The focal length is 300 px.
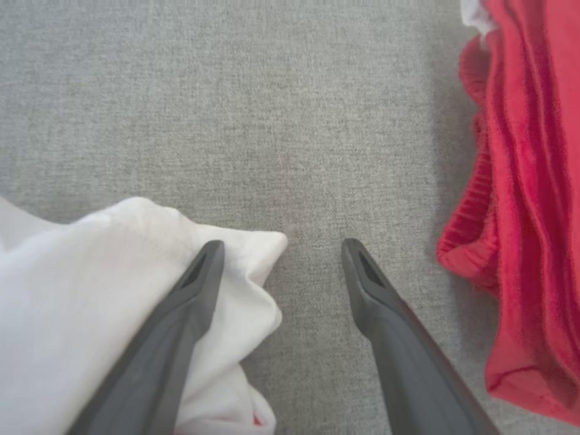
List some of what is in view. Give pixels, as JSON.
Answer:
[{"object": "jersey", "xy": [56, 290]}]

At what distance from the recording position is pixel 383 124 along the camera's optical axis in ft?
0.40

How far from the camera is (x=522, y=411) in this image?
0.10 meters

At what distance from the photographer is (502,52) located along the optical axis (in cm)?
9.2

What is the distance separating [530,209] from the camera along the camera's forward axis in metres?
0.08

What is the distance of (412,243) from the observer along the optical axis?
111mm

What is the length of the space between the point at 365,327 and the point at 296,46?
11.5 cm

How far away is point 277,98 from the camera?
12.2 cm

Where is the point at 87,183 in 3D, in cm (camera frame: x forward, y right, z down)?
(10.8, -7.4, -1.2)

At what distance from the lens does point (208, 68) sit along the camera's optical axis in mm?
124

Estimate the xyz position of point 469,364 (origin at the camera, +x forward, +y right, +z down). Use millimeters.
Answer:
(103, 67, 54)

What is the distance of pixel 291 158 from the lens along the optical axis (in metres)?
0.12

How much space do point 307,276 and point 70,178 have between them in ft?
0.31

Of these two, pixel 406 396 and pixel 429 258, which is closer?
pixel 406 396

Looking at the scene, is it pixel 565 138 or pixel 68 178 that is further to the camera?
pixel 68 178

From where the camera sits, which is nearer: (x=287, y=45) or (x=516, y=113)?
(x=516, y=113)

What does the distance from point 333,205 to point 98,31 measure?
4.80 inches

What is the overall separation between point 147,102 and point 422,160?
0.11 metres
